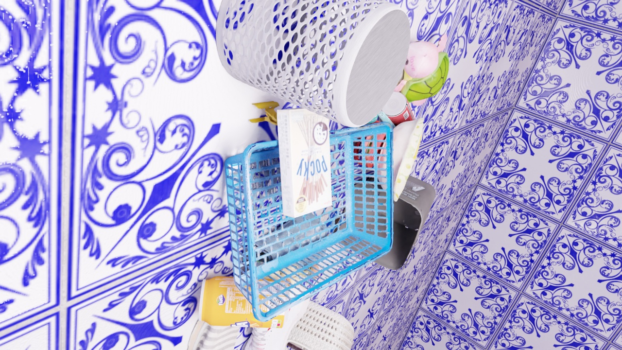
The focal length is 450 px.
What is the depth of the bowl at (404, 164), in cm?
97.8
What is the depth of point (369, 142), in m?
0.953
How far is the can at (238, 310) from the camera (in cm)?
74.0
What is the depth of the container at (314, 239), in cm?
75.2
